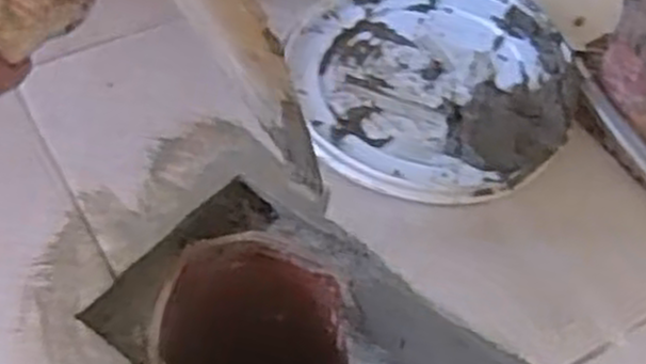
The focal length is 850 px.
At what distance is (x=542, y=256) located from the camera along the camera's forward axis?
43.8 cm

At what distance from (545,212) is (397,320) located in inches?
3.92

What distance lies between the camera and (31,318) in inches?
15.50

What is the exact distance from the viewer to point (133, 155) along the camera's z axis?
457mm

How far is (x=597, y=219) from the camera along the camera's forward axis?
1.492 feet

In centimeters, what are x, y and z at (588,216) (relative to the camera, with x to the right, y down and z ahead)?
(14.3, 1.8, 45.6)

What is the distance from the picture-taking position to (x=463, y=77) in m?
0.50

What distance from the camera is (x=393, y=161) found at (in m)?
0.46

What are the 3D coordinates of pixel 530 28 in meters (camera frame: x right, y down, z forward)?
(0.124, -0.092, 0.511)

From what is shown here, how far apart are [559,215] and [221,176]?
0.596 ft

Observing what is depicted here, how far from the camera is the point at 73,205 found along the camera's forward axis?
436 mm

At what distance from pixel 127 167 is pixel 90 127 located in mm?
36

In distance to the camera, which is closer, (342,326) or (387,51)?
(342,326)

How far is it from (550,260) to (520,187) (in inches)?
1.76

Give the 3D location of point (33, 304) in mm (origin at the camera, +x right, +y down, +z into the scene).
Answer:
(-135, 57, 398)

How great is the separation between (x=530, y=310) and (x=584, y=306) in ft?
0.09

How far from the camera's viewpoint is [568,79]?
487 millimetres

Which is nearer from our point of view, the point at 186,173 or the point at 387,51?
the point at 186,173

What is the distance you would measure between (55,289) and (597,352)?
0.26 meters

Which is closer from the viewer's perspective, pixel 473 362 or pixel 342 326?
pixel 473 362

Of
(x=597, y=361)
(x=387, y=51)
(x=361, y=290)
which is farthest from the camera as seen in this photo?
(x=387, y=51)

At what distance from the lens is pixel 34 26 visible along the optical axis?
27.6 centimetres

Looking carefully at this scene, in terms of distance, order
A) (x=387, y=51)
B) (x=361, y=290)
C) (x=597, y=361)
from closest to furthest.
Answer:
(x=597, y=361) < (x=361, y=290) < (x=387, y=51)
